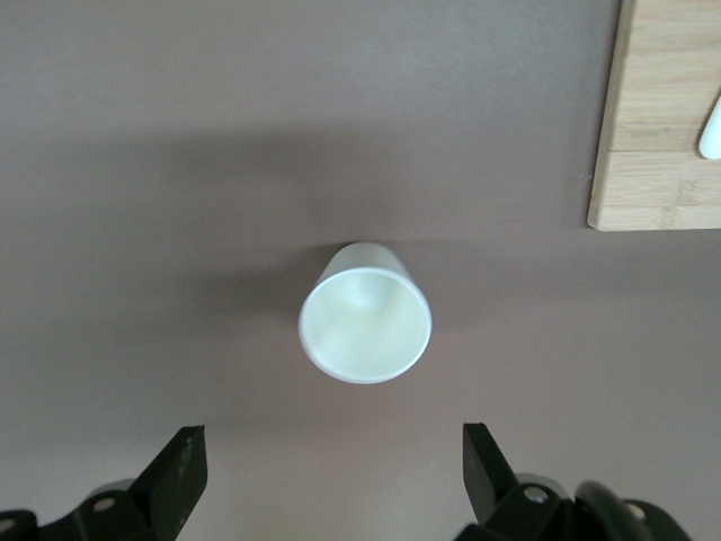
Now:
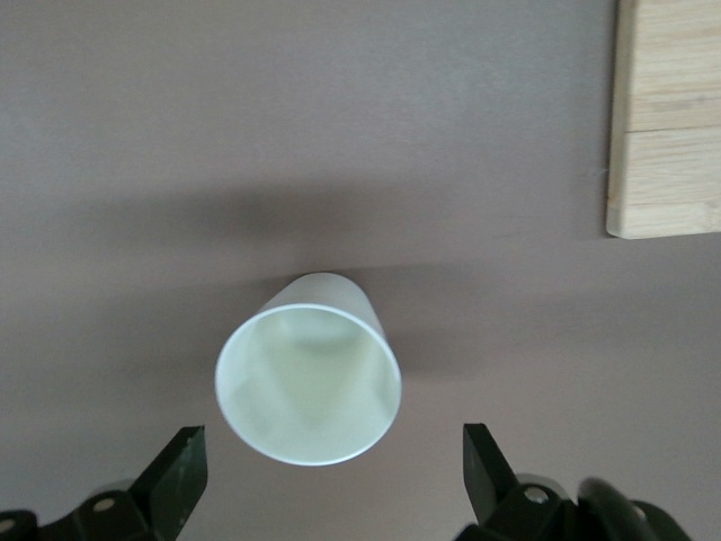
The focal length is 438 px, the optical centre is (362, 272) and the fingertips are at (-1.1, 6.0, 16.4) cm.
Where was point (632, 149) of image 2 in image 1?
[611, 164]
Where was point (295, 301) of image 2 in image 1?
[357, 266]
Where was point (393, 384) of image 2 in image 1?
[429, 329]
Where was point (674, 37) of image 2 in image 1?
[651, 82]
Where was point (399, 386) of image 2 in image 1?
[434, 330]
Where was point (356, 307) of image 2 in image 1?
[401, 271]
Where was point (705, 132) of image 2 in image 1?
[667, 154]
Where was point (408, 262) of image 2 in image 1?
[432, 236]
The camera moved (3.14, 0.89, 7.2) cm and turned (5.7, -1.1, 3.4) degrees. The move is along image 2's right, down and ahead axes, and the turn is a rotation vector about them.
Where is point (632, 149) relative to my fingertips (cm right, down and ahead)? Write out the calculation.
Match in image 1: (611, 164)
Lens distortion: small
Without the rotation = (611, 164) rotated by (-5.7, 1.1, -3.4) degrees = (611, 194)
Disparity in y = 194 - 149 = 45 px
Pixels from centre = 194 - 272 = -78 px
Depth = (focal length · move down - pixels from centre · move ahead) / disparity = (438 · 0.89 - (-78) · 7.2) / 45 = (389.82 - (-561.6)) / 45 = 951.42 / 45 = 21.1 cm
Right of the camera = (x - centre x) · depth / focal length = (632 - 362) · 21.1 / 438 = 13.0 cm
Down from the camera = (y - centre y) · depth / focal length = (149 - 272) · 21.1 / 438 = -5.9 cm
From the fingertips = (right, down, depth) - fingertips = (13.0, -5.9, 21.1) - (-1.1, 6.0, 16.4) = (14.1, -11.9, 4.7) cm
Between the fingers? no
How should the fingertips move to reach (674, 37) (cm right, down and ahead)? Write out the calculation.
Match in image 1: (651, 82)
Lens distortion: small
Without the rotation = (651, 82) rotated by (-5.7, 1.1, -3.4) degrees = (641, 113)
Disparity in y = 113 - 37 = 76 px
Pixels from centre = 113 - 272 = -159 px
Depth = (focal length · move down - pixels from centre · move ahead) / disparity = (438 · 0.89 - (-159) · 7.2) / 76 = (389.82 - (-1144.8)) / 76 = 1534.62 / 76 = 20.2 cm
Right of the camera ≈ 14.6 cm
Down from the camera ≈ -11.0 cm
From the fingertips = (right, down, depth) - fingertips = (14.6, -11.0, 20.2) - (-1.1, 6.0, 16.4) = (15.7, -17.0, 3.8) cm
Between the fingers? no
